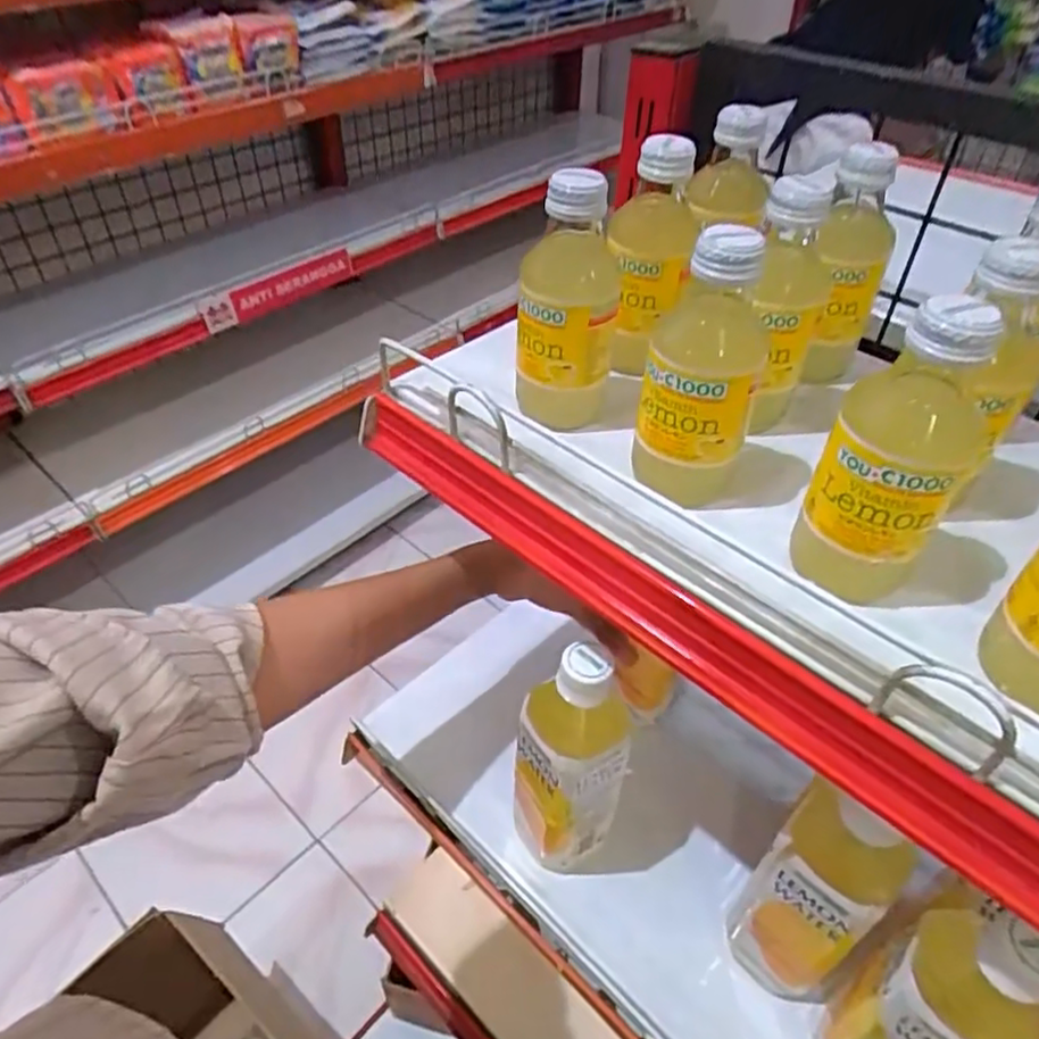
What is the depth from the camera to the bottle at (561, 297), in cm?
39.5
